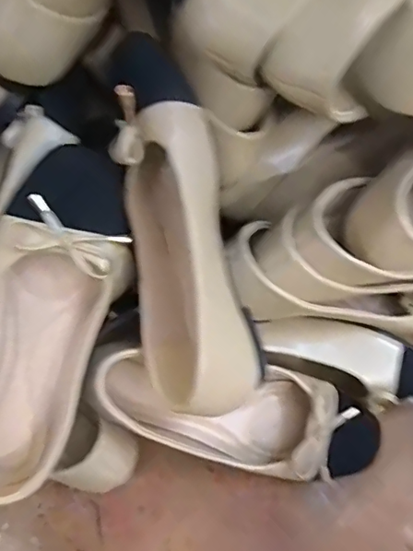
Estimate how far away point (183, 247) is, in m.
0.31
